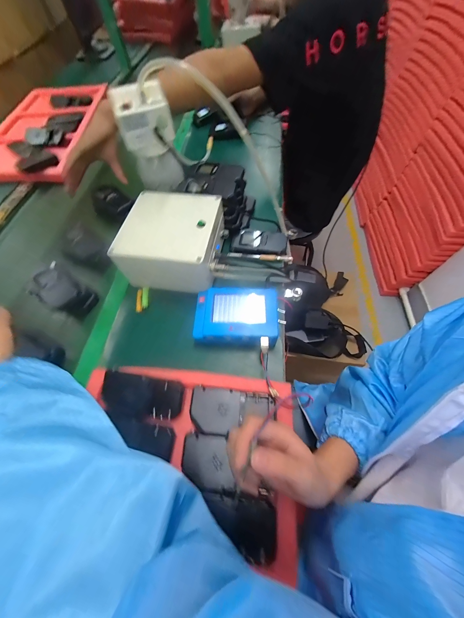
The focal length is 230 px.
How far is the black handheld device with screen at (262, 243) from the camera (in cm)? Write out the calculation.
Edges: (232, 240), (287, 245)
True size ≈ 11.9 cm
Size in the image = √((287 − 232)² + (245 − 240)²) = 55 px
Depth = focal length × true size ÷ size in the image = 230 × 11.9 ÷ 55 = 49.8 cm
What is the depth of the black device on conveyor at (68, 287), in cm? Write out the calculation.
Edges: (36, 273), (89, 313)
True size ≈ 12.7 cm
Size in the image = √((89 − 36)² + (313 − 273)²) = 66 px
Depth = focal length × true size ÷ size in the image = 230 × 12.7 ÷ 66 = 44.3 cm
